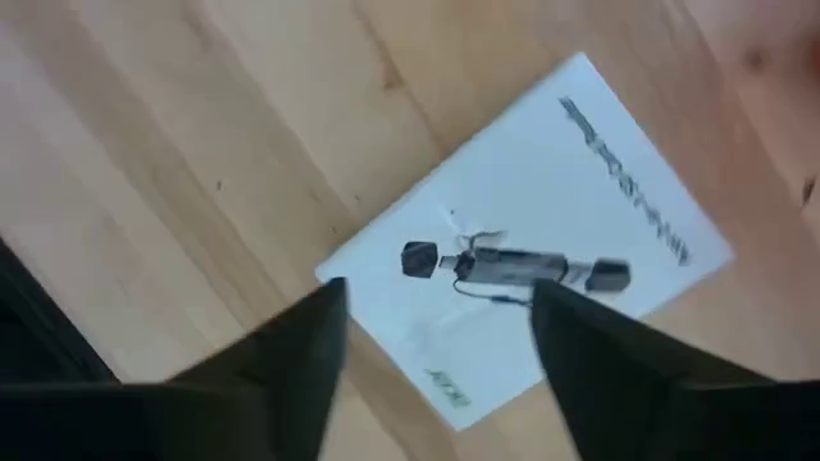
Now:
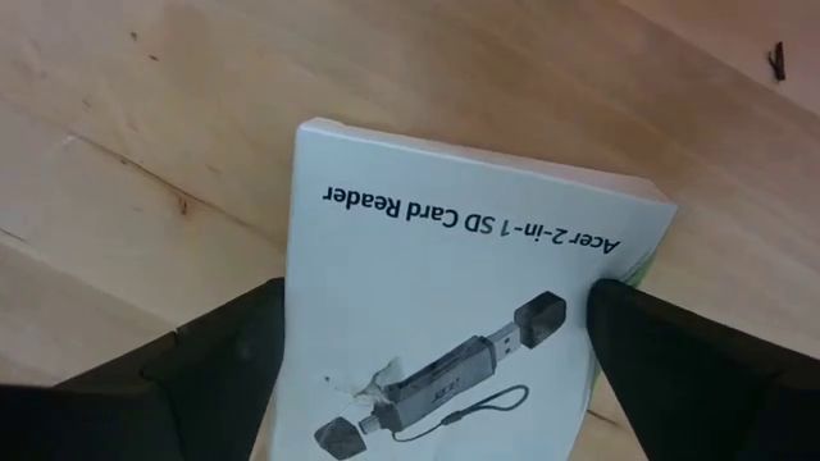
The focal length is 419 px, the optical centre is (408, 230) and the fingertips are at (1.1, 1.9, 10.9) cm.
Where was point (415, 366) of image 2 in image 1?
[511, 246]
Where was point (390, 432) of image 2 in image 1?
[456, 277]
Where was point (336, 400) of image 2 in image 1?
[445, 229]
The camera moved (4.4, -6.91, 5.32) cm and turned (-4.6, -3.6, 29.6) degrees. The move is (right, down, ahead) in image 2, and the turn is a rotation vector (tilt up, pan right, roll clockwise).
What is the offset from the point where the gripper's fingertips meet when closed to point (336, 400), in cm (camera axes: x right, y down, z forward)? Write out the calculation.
In image 1: (445, 229)
Lens distortion: small
Without the rotation = (445, 229) rotated by (4.6, 3.6, -29.6) degrees = (457, 172)
Disparity in y = 172 - 400 = -228 px
Pixels from centre = 172 - 230 = -58 px
Depth = (focal length * move down - pixels from centre * move ahead) / disparity = (419 * (-6.91) - (-58) * 5.32) / (-228) = (-2895.29 - (-308.56)) / (-228) = -2586.73 / (-228) = 11.3 cm
Right of the camera = (x - centre x) * depth / focal length = (336 - 408) * 11.3 / 419 = -1.9 cm
Down from the camera = (y - centre y) * depth / focal length = (400 - 230) * 11.3 / 419 = 4.6 cm
From the fingertips = (right, down, depth) - fingertips = (-1.9, 4.6, 11.3) - (1.1, 1.9, 10.9) = (-3.0, 2.7, 0.4) cm
Between the fingers? no
